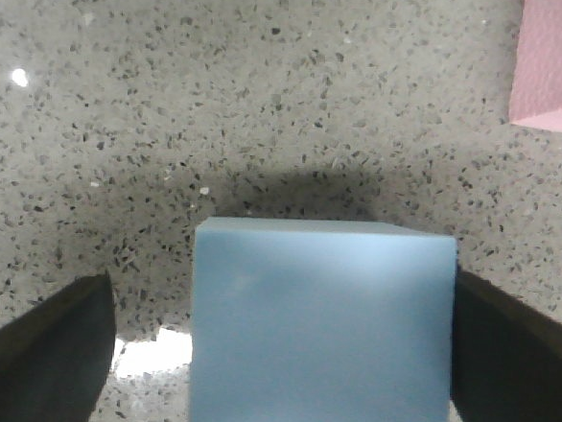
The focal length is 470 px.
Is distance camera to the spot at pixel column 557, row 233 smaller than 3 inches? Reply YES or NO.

NO.

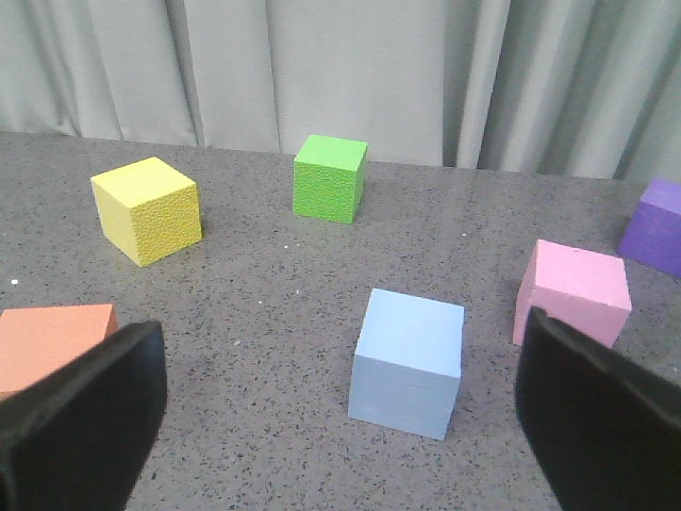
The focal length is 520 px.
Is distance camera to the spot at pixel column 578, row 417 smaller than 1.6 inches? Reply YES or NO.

NO.

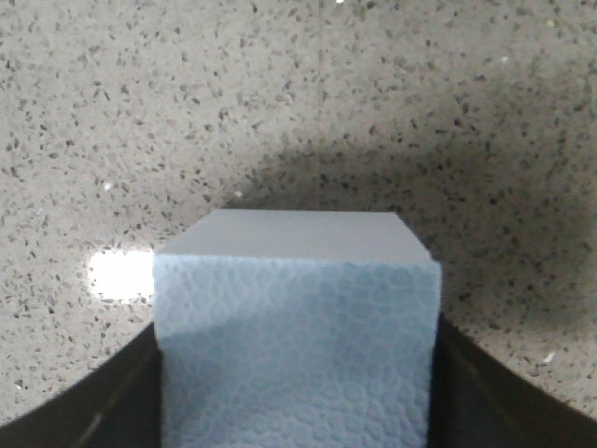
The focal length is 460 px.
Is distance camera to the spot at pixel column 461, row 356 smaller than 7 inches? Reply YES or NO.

YES.

